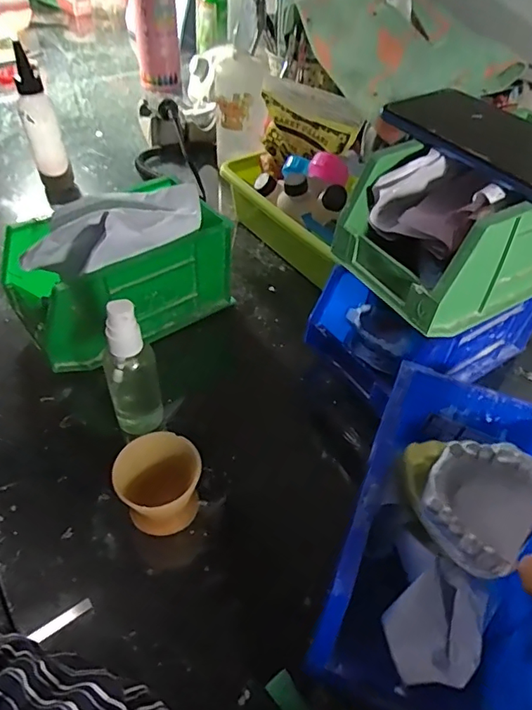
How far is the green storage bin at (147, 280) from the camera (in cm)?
43.3
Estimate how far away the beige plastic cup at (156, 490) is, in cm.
32.6
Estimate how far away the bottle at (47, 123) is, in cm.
57.0
